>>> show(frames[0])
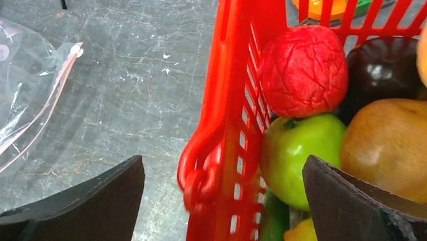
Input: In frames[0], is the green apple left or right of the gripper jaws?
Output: Right
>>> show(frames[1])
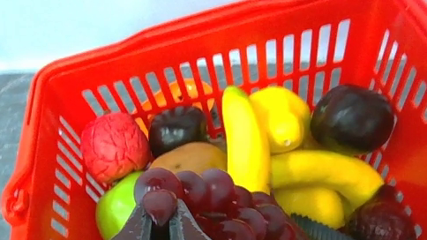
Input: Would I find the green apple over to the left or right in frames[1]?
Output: Left
